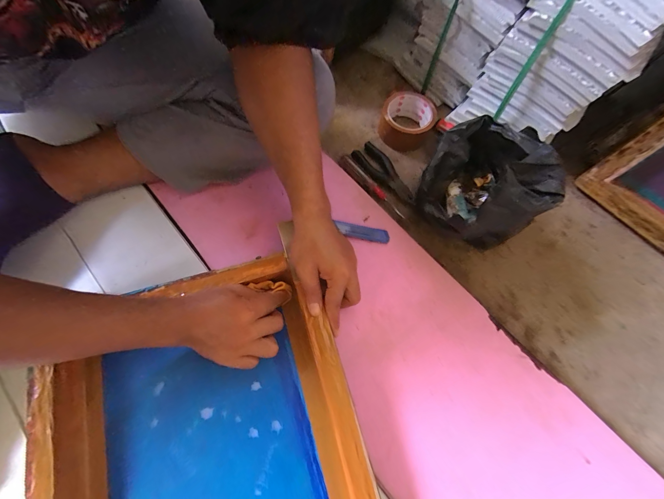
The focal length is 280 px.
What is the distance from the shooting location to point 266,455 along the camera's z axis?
354mm

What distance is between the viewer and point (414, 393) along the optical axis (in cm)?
38.9

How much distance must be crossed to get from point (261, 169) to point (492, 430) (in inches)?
20.25

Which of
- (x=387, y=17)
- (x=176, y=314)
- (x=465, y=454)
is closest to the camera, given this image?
(x=176, y=314)

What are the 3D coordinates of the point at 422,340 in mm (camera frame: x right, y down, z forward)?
(134, 133, 412)

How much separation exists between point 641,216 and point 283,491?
67.5 centimetres

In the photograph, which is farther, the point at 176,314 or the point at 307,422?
the point at 307,422

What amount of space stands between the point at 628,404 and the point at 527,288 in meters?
0.195

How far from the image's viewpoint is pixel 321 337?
367 mm

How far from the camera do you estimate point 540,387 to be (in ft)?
1.261

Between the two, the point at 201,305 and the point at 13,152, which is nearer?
the point at 201,305

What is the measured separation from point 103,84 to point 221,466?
0.545 m

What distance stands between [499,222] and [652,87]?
382mm

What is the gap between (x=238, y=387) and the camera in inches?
14.88

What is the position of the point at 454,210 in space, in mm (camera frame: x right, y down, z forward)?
(172, -55, 393)

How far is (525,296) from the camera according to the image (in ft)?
1.476

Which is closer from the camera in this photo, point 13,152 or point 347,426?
point 347,426

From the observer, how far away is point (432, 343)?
0.410 metres

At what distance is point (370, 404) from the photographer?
14.93 inches

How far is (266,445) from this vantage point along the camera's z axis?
1.175ft

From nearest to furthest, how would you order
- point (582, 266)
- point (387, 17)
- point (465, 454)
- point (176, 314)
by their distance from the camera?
point (176, 314) < point (465, 454) < point (582, 266) < point (387, 17)

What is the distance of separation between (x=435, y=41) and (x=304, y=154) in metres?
0.350

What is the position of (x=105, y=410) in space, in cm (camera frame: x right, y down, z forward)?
(-29.1, 20.7, 35.9)
